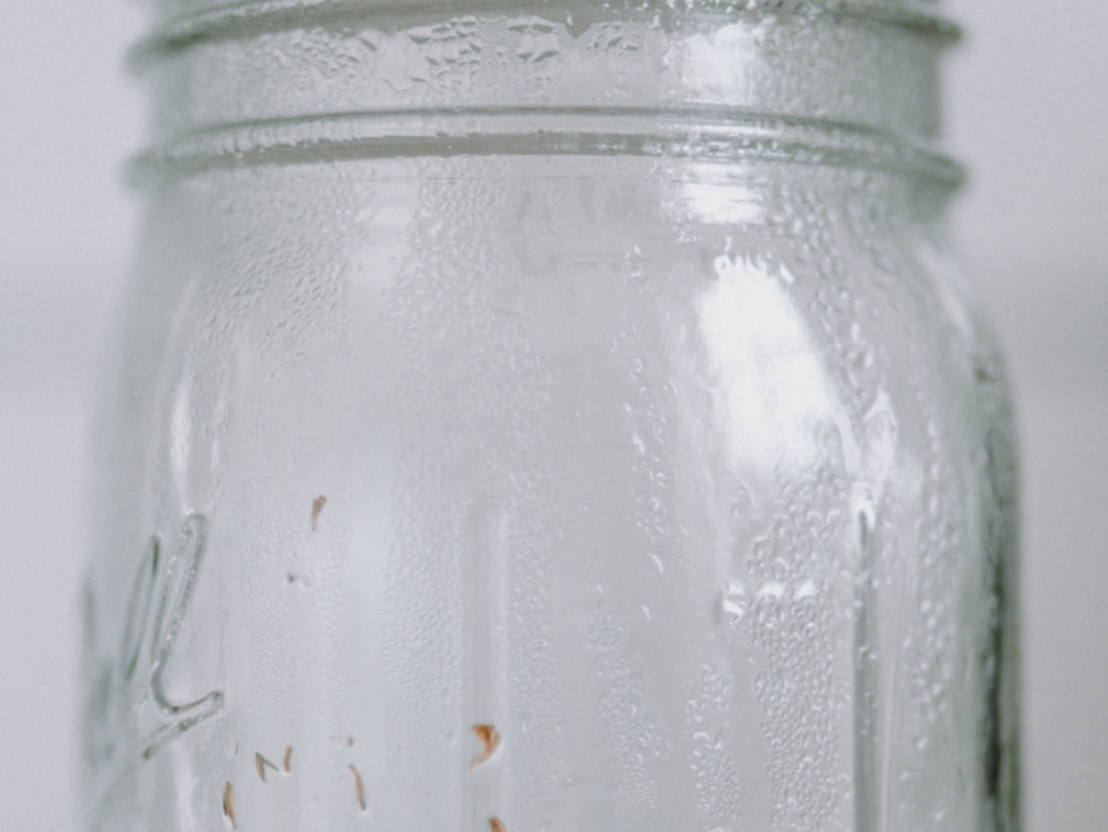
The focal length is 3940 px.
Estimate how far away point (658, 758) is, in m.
0.394
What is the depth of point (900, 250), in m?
0.419
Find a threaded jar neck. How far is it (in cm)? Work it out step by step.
Position in the image: (545, 51)
Edges: (141, 47), (945, 47)
Span in the image = 945 − 141 = 804 px
Physical span ≈ 8.2 cm
Depth = focal length × physical span / span in the image = 3940 × 8.2 / 804 = 40.2 cm
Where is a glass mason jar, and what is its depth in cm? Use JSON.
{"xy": [556, 818], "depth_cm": 39.1}
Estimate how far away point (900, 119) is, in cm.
41.6
